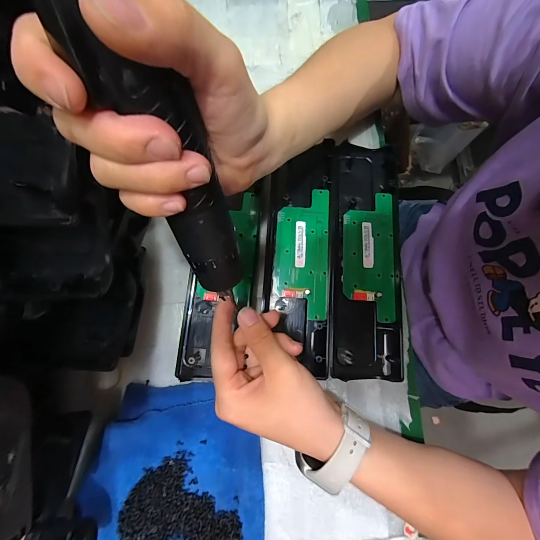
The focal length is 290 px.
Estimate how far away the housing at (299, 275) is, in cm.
30.6
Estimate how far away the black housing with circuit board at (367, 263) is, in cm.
31.0
